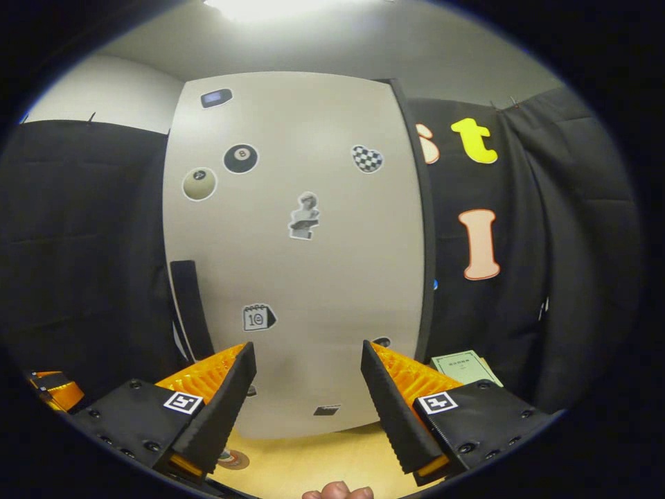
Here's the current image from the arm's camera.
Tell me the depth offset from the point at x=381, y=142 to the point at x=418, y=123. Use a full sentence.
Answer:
Seen from the camera, the point at x=418, y=123 lies further off than the point at x=381, y=142 by about 45.2 centimeters.
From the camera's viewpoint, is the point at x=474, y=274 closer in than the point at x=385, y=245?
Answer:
no
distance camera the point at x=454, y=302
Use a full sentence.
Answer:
From the look of it, the point at x=454, y=302 is 73.6 centimeters from the camera.
